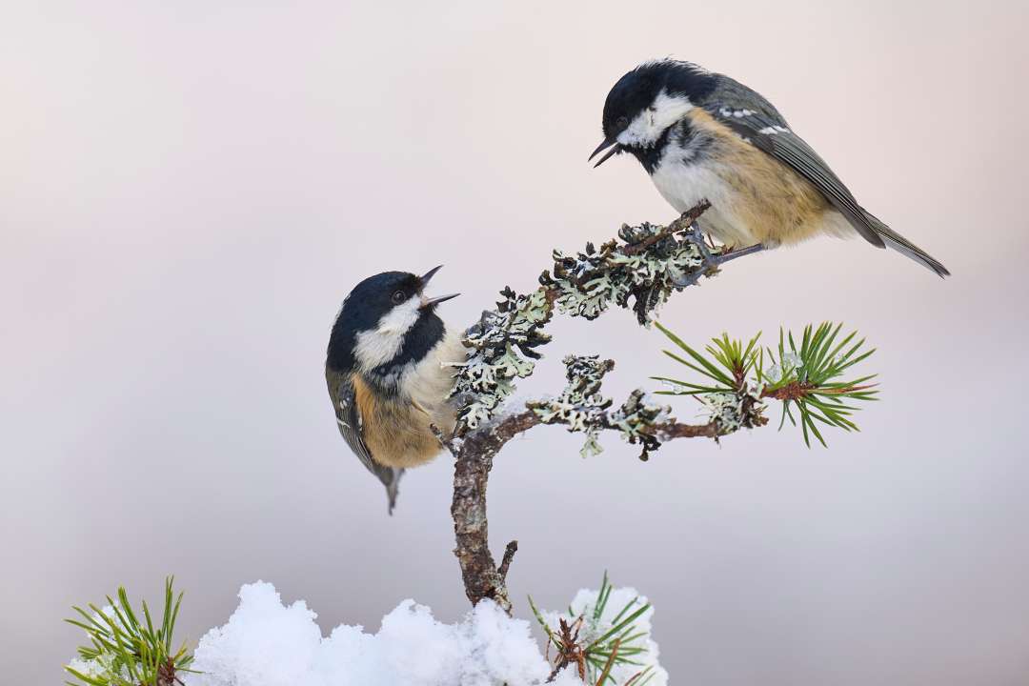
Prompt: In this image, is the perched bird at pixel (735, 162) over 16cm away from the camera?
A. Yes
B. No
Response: A

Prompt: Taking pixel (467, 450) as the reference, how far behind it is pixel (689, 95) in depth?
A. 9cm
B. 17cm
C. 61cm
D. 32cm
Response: A

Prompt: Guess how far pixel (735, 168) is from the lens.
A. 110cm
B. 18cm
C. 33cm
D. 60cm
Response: C

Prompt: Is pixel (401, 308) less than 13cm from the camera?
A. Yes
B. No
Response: B

